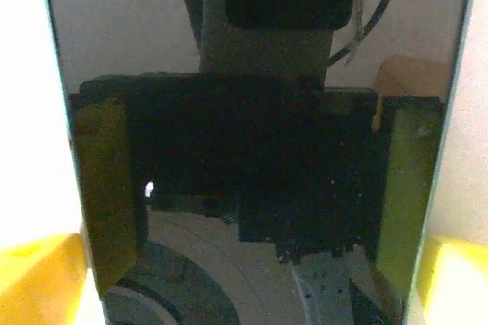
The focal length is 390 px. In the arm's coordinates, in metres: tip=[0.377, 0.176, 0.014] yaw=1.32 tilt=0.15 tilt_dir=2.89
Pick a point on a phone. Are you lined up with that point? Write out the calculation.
Phone: pixel (258, 27)
Spot straight below the gripper: (251, 253)
Offset right in the picture ≈ 0.001 m
Offset up in the picture ≈ 0.055 m
Picture right, in the arm's axes = (cos(yaw), sin(yaw)) = (cos(1.32), sin(1.32)) = (0.248, 0.969)
Picture up, in the arm's axes = (-sin(yaw), cos(yaw)) = (-0.969, 0.248)
Move = offset right × picture right + offset up × picture up = 0.001 × (0.248, 0.969) + 0.055 × (-0.969, 0.248) = (-0.053, 0.015) m
Target = tip + move = (0.377, 0.176) + (-0.053, 0.015) = (0.324, 0.191) m
Length of the move = √((-0.053)² + 0.015²) = 0.055 m
Lined up (within 0.02 m)? 0.055 ≥ 0.02, so no
